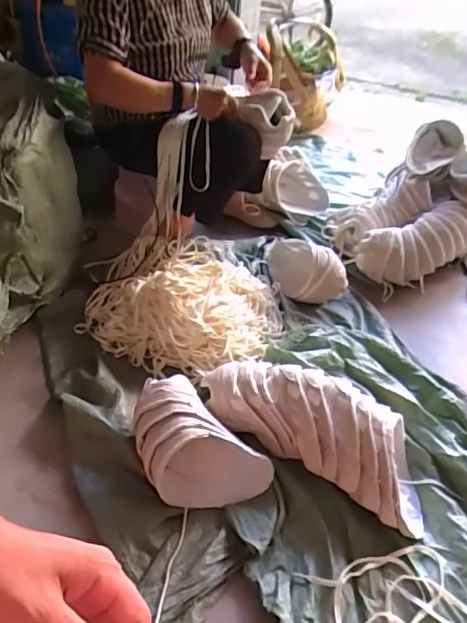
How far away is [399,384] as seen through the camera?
3.458 feet

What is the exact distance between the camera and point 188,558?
0.82 meters

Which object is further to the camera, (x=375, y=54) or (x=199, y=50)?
(x=375, y=54)

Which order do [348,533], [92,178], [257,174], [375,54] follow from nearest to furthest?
[348,533] → [257,174] → [92,178] → [375,54]

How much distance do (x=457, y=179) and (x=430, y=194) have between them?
91mm

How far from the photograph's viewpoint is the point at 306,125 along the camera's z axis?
1885mm

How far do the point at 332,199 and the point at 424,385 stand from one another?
33.91 inches

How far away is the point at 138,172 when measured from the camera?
1.30 metres

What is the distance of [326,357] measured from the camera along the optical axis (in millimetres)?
1076

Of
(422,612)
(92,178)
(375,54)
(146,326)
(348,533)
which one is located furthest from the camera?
(375,54)

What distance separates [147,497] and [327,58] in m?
1.70

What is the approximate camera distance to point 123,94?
1.03 metres

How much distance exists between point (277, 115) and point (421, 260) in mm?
560

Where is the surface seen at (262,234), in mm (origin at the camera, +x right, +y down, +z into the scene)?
(90, -236, 1504)

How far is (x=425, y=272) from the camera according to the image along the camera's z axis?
1.38m

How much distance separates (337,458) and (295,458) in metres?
0.10

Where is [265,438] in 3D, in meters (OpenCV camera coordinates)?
(0.064, 0.252, 0.971)

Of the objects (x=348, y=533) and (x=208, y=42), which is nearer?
(x=348, y=533)

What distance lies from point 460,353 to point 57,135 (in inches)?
42.97

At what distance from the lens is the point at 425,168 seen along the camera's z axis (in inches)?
57.37

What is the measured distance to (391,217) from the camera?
1.45 m

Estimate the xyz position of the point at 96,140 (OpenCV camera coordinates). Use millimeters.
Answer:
(-372, -466, 1336)

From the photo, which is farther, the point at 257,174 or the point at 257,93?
the point at 257,174
